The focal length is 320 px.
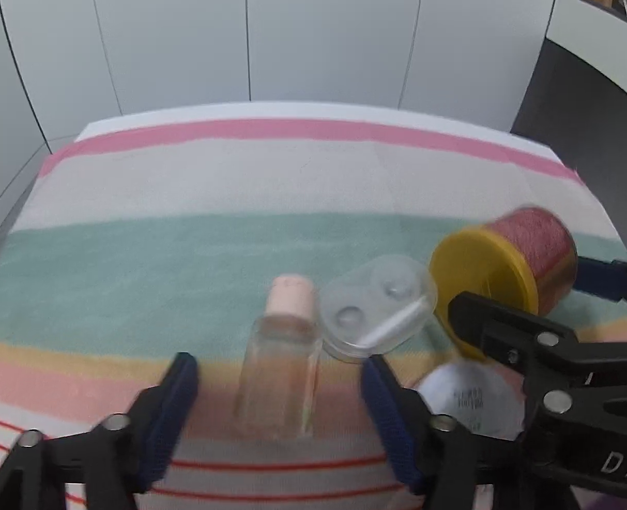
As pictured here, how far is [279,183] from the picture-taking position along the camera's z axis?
0.630 ft

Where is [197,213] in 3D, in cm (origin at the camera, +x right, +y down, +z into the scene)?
(-6.5, -2.4, 17.0)

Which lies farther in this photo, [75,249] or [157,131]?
[157,131]

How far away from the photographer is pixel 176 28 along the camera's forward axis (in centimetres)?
68.7

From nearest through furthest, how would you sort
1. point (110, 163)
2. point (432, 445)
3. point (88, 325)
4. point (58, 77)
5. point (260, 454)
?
point (432, 445) → point (260, 454) → point (88, 325) → point (110, 163) → point (58, 77)

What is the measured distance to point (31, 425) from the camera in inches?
3.29

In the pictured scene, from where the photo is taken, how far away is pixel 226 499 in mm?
86

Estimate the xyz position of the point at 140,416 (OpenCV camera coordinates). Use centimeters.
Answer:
(-4.5, 4.3, 6.7)

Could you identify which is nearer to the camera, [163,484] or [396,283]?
[163,484]

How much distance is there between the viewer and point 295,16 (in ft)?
2.274

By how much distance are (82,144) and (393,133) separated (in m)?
0.274

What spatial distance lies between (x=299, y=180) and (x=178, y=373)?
0.456 ft

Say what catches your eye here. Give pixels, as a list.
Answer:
- clear bottle (280, 374)

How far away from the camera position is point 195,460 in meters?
0.094

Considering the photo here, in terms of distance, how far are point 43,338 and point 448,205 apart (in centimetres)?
25.1

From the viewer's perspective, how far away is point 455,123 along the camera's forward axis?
284 mm

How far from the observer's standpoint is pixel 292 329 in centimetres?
11.6

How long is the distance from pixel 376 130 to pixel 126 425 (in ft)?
0.843
